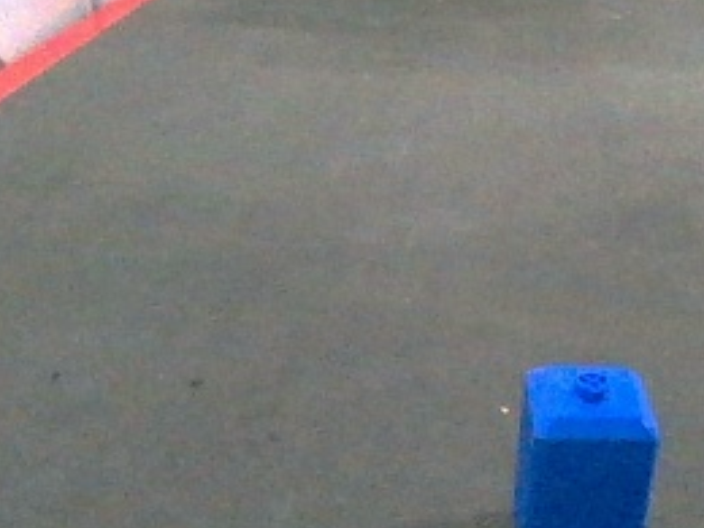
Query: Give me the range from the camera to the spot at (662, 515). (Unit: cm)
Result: 44.2
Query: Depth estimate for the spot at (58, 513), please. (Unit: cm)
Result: 45.8
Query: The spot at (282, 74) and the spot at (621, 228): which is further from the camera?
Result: spot at (282, 74)
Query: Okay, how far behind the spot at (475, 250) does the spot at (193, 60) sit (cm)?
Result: 40.9
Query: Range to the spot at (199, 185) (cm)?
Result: 80.4
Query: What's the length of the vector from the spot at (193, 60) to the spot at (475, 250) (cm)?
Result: 50.4
